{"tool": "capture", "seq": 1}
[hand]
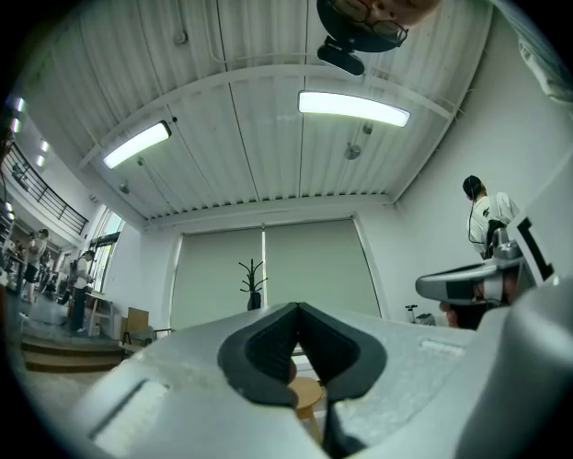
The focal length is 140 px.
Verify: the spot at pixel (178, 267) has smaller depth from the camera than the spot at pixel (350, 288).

No.

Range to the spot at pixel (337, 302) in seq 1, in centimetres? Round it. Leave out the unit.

180

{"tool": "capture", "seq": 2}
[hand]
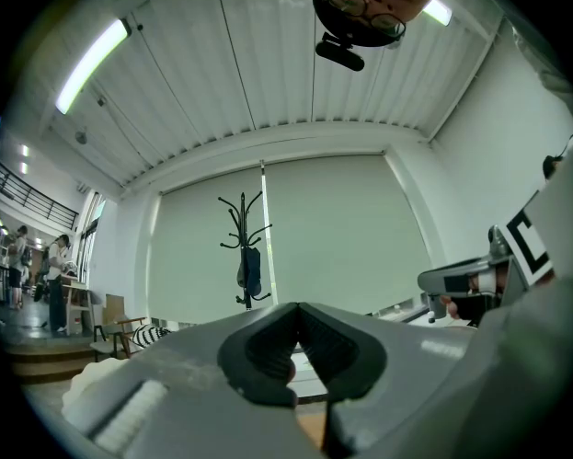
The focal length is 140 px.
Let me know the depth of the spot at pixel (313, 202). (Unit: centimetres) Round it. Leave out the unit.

143

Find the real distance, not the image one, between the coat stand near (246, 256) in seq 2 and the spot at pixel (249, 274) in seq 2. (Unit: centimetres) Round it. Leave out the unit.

10

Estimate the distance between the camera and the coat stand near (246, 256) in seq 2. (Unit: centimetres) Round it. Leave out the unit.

77

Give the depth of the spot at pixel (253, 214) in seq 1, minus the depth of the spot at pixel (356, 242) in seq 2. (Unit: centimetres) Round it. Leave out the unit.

118

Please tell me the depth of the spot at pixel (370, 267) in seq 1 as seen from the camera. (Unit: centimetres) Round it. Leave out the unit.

199

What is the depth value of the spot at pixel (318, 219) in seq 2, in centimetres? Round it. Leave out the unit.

137

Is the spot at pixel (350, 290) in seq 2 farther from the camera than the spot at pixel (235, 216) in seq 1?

No.

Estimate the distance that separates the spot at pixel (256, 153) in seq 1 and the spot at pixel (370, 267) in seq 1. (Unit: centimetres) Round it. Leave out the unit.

239

